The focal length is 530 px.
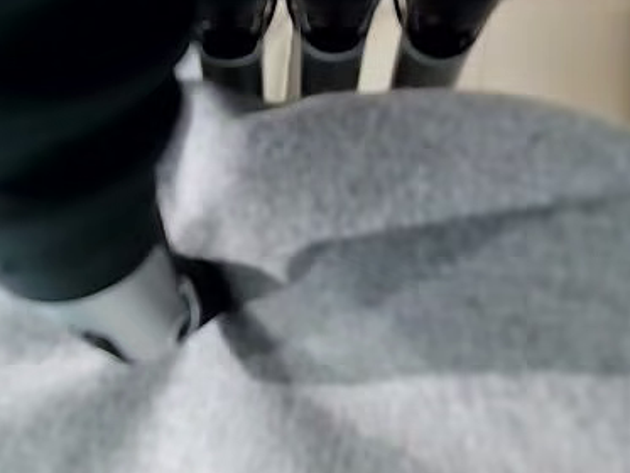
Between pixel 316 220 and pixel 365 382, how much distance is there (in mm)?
28

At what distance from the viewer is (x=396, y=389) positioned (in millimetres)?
81

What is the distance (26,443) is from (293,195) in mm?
62

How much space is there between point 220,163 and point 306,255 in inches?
0.94

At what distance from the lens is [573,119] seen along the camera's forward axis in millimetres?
85

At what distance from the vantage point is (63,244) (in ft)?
0.205

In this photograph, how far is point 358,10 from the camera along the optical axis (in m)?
0.111

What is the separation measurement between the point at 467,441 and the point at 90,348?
0.212ft

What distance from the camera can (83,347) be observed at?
9.4 centimetres

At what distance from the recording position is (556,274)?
8.1cm

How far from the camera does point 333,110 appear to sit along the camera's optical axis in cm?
9.5

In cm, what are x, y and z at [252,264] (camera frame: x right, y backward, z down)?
(-1.1, -9.3, 0.5)

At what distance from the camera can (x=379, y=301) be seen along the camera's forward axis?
0.086 meters

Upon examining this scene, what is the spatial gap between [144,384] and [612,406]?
7.1cm

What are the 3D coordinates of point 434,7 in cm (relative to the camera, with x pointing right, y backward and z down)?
(2.2, -10.1, -4.2)

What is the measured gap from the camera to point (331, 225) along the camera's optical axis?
0.299 feet

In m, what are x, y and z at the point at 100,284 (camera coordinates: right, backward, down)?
(-0.029, -0.071, 0.007)
